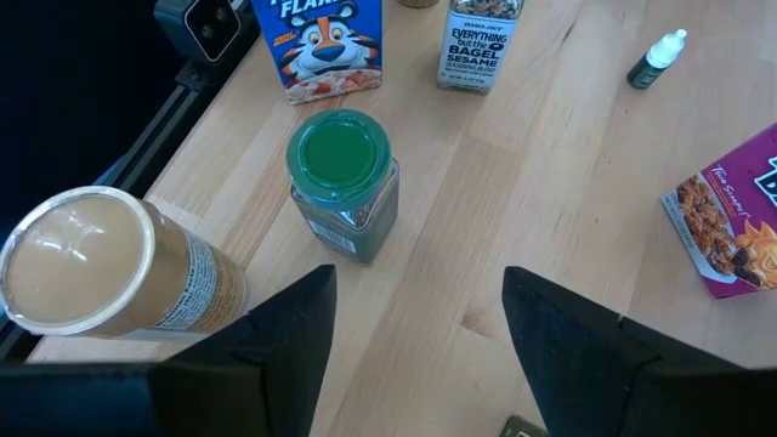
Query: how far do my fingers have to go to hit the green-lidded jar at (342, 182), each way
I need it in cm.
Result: Left 2.8 centimeters; up 1.2 centimeters; forward 6.1 centimeters.
